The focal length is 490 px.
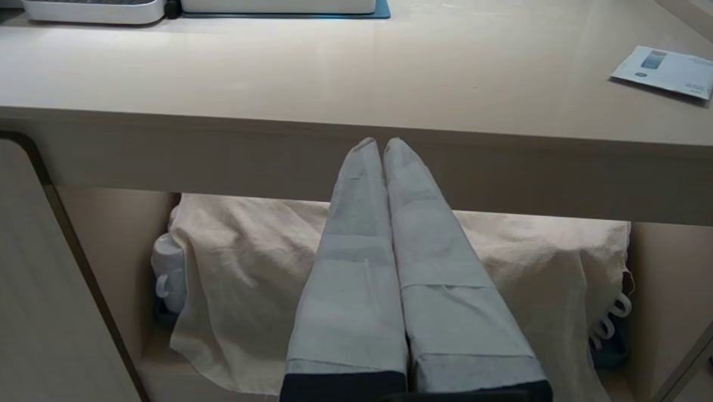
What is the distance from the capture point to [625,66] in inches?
23.00

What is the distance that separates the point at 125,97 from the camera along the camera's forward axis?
19.46 inches

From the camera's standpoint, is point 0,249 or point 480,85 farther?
point 0,249

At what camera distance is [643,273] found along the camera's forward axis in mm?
786

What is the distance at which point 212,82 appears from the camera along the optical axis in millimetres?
527

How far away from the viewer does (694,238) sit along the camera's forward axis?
673mm

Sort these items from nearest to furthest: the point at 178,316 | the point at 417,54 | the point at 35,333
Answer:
the point at 417,54, the point at 35,333, the point at 178,316

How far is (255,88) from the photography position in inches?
20.37

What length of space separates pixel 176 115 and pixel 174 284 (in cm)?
40.2

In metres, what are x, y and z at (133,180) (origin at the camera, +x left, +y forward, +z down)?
(0.246, 0.531, -0.022)

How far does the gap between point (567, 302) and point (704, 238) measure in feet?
0.66

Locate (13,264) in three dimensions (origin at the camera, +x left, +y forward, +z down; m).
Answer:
(0.450, 0.624, 0.084)

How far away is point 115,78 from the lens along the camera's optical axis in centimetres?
53.1

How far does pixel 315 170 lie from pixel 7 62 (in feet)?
1.30

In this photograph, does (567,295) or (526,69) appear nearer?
(526,69)

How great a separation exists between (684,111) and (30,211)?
0.73m

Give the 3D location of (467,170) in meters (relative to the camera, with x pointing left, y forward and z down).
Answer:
(-0.111, 0.493, -0.031)

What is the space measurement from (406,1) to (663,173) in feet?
1.52

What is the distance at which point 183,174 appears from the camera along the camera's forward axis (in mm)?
520

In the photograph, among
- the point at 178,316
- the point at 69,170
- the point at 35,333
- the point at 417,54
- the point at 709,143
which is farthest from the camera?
the point at 178,316

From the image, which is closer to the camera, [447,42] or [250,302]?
[447,42]

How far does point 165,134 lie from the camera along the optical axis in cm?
48.6

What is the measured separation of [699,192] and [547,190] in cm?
14.8
